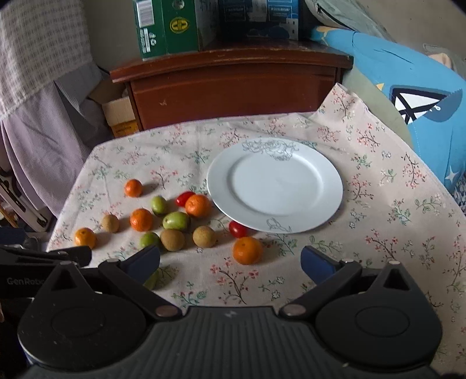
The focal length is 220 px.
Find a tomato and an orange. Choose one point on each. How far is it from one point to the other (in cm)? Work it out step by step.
Tomato: at (182, 199), depth ≈ 29.9 cm
Orange: at (248, 249), depth ≈ 23.1 cm
Offset in the image plane ≈ 10.2 cm
Depth offset = 29.9 - 23.1 = 6.8 cm
Distance = √(offset in the image plane² + depth offset²) = √(10.2² + 6.8²) = 12.3 cm
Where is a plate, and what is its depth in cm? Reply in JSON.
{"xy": [271, 184], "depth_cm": 32.3}
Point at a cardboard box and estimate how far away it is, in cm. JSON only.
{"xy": [169, 26], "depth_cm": 28.5}
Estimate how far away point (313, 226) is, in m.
0.255
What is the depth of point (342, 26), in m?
0.348
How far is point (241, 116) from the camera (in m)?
0.452
